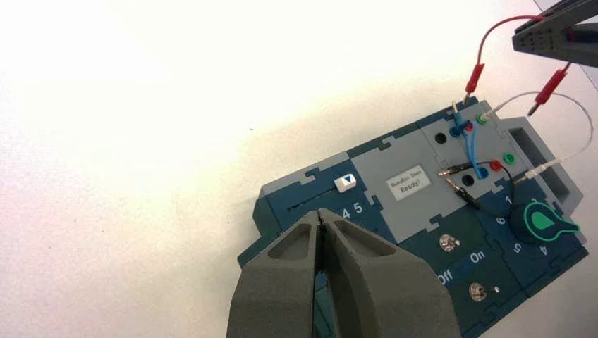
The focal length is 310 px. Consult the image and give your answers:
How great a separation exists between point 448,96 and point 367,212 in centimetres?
30.1

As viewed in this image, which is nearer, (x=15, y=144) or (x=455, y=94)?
(x=15, y=144)

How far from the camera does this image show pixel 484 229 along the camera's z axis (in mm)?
326

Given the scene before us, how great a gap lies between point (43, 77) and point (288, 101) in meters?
0.312

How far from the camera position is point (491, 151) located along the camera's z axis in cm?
36.1

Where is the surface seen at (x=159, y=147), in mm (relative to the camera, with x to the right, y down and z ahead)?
(-173, -30, 379)

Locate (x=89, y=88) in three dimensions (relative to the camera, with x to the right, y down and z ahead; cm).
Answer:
(-26.6, -10.7, 38.7)

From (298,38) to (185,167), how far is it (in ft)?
0.870

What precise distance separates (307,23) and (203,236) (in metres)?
0.363

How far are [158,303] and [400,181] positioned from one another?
0.954 ft

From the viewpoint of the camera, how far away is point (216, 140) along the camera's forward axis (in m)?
0.395

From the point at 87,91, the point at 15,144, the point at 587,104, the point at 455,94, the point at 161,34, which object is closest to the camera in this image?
the point at 15,144

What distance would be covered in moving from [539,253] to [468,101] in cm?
19.2

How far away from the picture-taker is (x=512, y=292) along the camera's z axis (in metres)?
0.308

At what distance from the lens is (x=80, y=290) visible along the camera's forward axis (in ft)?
1.035

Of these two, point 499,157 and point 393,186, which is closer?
point 393,186

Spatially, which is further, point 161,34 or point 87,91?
point 161,34

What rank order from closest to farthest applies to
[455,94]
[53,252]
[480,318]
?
[480,318], [53,252], [455,94]

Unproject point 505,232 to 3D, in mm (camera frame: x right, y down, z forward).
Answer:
(225, 66, 329)

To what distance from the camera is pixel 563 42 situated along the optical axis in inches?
8.07

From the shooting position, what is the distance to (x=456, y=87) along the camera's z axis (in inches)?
19.74

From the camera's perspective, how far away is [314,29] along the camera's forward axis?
0.485 meters

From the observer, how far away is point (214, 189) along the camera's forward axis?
37.5cm
